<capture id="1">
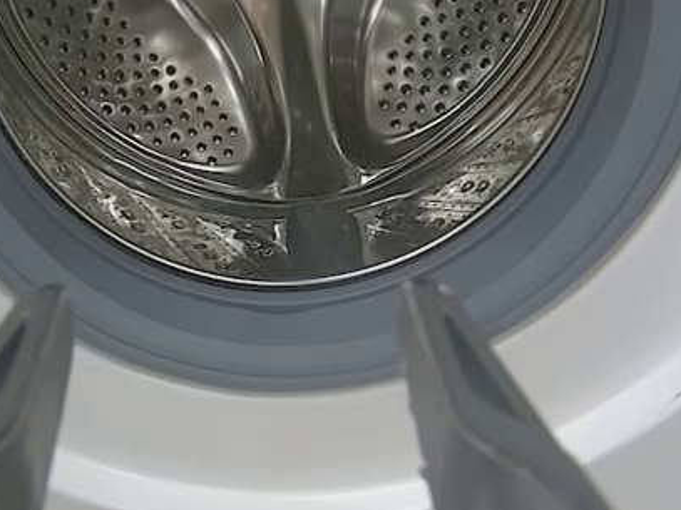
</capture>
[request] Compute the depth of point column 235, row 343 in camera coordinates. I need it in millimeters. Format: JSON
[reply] {"value_mm": 405}
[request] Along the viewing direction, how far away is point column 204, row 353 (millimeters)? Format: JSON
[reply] {"value_mm": 405}
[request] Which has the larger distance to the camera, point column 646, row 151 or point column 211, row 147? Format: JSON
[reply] {"value": "point column 211, row 147"}
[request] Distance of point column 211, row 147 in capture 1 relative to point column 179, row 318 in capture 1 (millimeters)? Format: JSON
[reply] {"value_mm": 382}
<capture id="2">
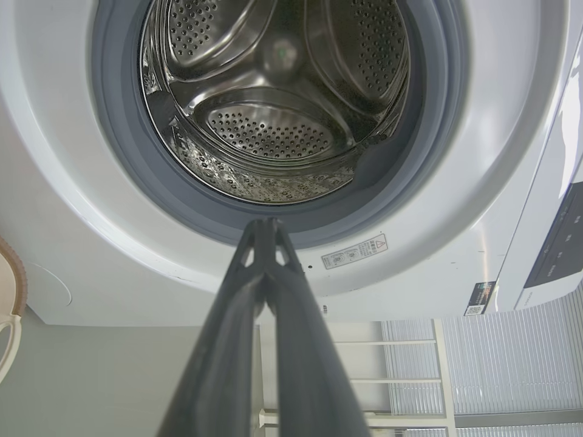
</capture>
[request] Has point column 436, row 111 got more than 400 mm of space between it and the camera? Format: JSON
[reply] {"value": false}
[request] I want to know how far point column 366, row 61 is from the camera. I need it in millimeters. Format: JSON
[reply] {"value_mm": 580}
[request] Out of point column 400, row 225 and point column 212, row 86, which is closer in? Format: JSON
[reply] {"value": "point column 400, row 225"}
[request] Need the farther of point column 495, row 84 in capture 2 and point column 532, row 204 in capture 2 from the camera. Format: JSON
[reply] {"value": "point column 532, row 204 in capture 2"}
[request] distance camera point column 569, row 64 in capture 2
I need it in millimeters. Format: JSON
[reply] {"value_mm": 240}
